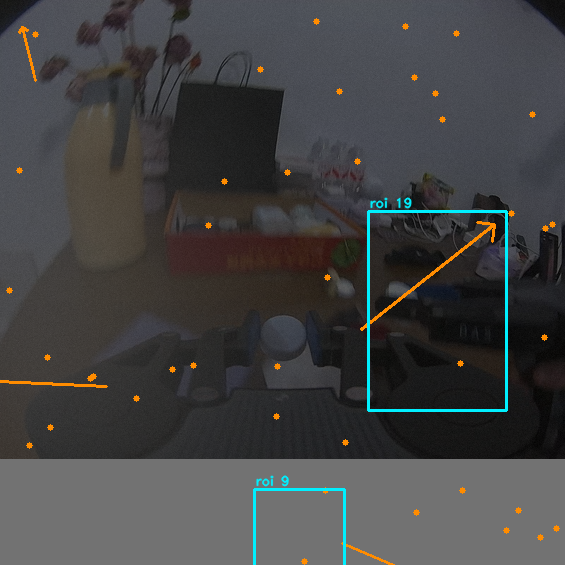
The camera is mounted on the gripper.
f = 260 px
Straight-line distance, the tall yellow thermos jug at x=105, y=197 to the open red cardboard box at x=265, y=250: 250 mm.
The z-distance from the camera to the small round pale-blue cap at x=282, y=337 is 134 mm.
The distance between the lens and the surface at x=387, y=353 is 89 mm.
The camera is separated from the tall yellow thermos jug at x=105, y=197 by 304 mm.
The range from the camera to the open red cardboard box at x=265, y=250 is 384 mm.
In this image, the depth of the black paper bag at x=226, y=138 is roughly 559 mm.
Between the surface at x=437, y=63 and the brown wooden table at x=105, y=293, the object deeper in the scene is the surface at x=437, y=63.
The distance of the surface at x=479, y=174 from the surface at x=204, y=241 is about 1288 mm.
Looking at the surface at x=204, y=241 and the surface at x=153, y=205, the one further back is the surface at x=153, y=205.
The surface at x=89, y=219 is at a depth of 304 mm.
